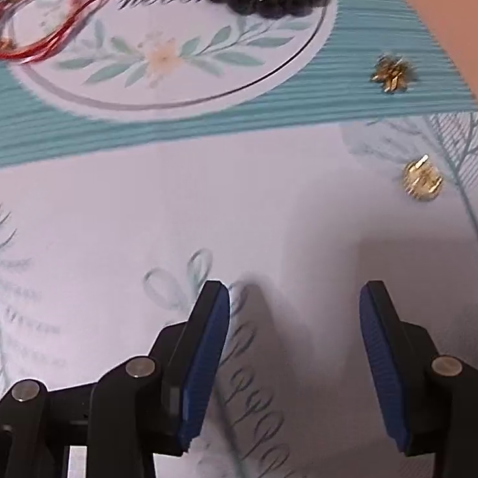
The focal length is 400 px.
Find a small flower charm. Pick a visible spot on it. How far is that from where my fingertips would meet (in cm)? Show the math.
Where the fingertips would meet: at (295, 285), depth: about 13.1 cm
Small flower charm: at (423, 182), depth: about 17.8 cm
Forward = object depth - fingertip depth = 17.8 - 13.1 = 4.7 cm
Right of the fingertips: about 5.9 cm
Down from the fingertips: about -3.4 cm
Straight-line distance = sqrt(forward^2 + right^2 + down^2) = sqrt(4.7^2 + 5.9^2 + (-3.4)^2) = 8.3 cm
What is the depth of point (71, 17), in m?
0.17
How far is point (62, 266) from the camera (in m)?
0.13
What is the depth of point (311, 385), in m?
0.14
